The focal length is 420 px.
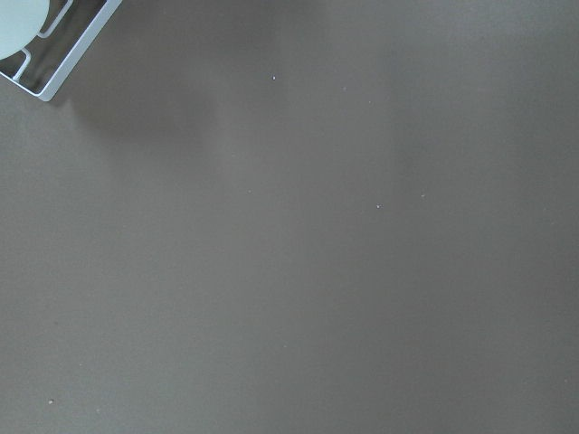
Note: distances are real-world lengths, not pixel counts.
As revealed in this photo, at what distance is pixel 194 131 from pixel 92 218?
0.109m

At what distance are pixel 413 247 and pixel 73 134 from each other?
0.295m

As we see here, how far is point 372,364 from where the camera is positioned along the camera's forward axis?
34.4cm

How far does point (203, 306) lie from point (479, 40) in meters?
0.324

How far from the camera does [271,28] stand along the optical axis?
35.5cm

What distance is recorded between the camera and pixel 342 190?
13.78 inches

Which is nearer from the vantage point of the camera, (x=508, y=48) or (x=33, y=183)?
(x=33, y=183)

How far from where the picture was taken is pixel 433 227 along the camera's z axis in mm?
352

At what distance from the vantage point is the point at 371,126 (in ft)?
1.161

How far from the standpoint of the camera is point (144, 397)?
1.099ft

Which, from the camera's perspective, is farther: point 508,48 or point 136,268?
point 508,48

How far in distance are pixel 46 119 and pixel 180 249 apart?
153mm

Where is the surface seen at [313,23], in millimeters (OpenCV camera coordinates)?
(20, -166, 356)

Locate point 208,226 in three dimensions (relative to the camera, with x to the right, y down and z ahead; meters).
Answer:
(-0.067, 0.006, 0.344)

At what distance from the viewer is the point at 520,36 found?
363 millimetres

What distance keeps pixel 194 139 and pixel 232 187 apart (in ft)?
0.166

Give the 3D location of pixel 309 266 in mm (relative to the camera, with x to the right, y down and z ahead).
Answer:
(16, 38, 346)

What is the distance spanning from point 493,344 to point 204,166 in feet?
0.921

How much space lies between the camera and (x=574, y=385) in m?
0.350

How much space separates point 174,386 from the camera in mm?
336
